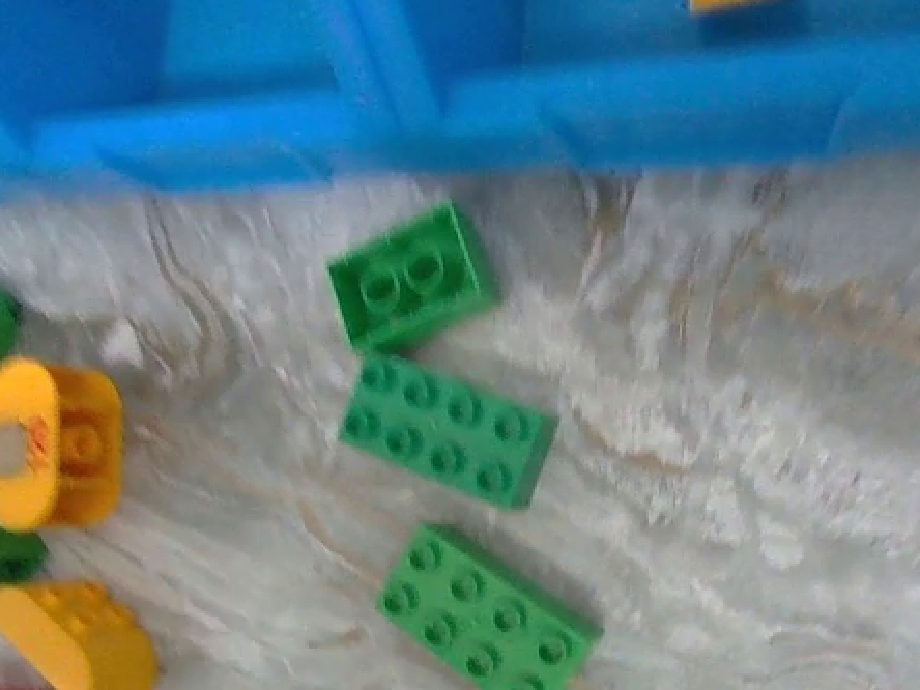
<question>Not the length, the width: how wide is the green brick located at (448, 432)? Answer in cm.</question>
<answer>~3.0cm</answer>
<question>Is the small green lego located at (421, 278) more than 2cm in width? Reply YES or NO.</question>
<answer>YES</answer>
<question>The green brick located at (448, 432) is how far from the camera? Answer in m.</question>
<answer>~0.250m</answer>
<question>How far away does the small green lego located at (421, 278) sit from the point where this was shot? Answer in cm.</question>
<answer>~25.9cm</answer>
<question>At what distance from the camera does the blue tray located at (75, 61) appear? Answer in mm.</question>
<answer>~283mm</answer>
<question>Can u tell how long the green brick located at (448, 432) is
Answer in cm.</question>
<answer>~6.5cm</answer>
